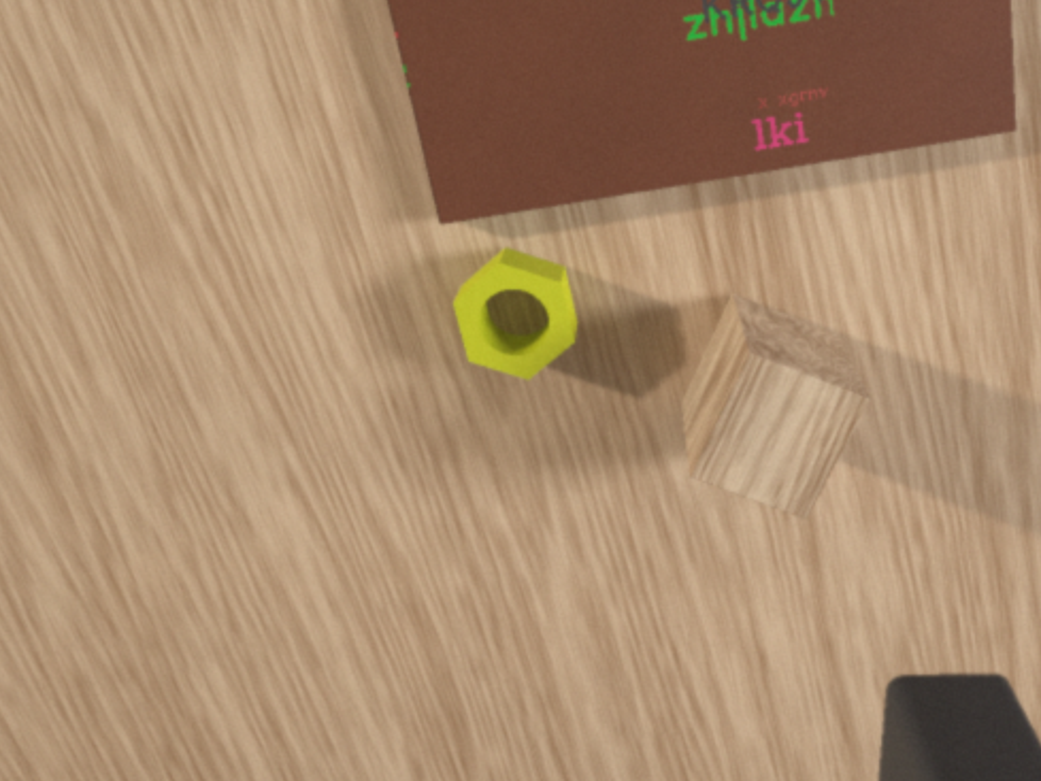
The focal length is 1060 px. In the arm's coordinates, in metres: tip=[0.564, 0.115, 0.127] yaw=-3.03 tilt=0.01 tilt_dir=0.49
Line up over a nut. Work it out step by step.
Nut: at (511, 345)
Going straight down, the gripper lands at: (540, 206)
Gap right in the picture ≈ -0.010 m
Gap up in the picture ≈ -0.040 m
Picture right, in the arm's axes = (cos(yaw), sin(yaw)) = (cos(-3.03), sin(-3.03)) = (-0.994, -0.111)
Picture up, in the arm's axes = (-sin(yaw), cos(yaw)) = (0.111, -0.994)
Move = gap right × picture right + gap up × picture up = -0.010 × (-0.994, -0.111) + (-0.040) × (0.111, -0.994) = (0.006, 0.041) m
Target = tip + move = (0.564, 0.115) + (0.006, 0.041) = (0.570, 0.156) m
Length of the move = √(0.006² + 0.041²) = 0.041 m
Already lined up (within 0.02 m)? 0.041 ≥ 0.02, so no
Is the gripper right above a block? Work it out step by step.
Block: at (771, 407)
Going straight down, the gripper lands at: (540, 206)
Gap right in the picture ≈ 0.064 m
Gap up in the picture ≈ -0.043 m
Picture right, in the arm's axes = (cos(yaw), sin(yaw)) = (cos(-3.03), sin(-3.03)) = (-0.994, -0.111)
Picture up, in the arm's axes = (-sin(yaw), cos(yaw)) = (0.111, -0.994)
Move = gap right × picture right + gap up × picture up = 0.064 × (-0.994, -0.111) + (-0.043) × (0.111, -0.994) = (-0.068, 0.036) m
Target = tip + move = (0.564, 0.115) + (-0.068, 0.036) = (0.496, 0.151) m
Length of the move = √((-0.068)² + 0.036²) = 0.077 m
Lined up (within 0.02 m)? 0.077 ≥ 0.02, so no
